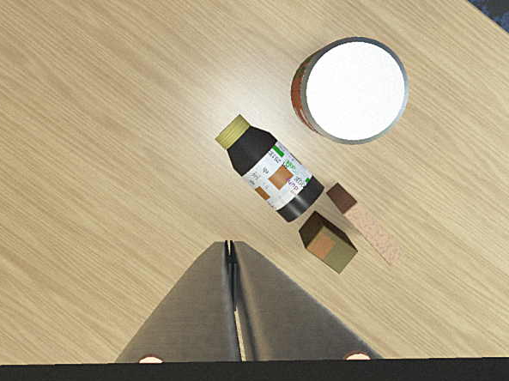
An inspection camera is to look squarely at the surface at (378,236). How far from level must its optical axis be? 90 degrees
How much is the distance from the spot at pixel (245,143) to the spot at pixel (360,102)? 0.11 m
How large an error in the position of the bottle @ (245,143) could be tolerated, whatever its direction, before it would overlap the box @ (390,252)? 0.01 m
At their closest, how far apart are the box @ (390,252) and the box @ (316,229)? 0.01 m
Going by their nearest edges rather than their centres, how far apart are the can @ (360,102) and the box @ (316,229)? 0.07 m
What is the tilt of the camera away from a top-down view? 9 degrees
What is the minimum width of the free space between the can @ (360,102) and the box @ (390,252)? 0.04 m
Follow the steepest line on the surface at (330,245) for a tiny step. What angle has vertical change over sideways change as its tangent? 0 degrees
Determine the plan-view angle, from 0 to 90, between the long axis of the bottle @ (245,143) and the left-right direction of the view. 45 degrees
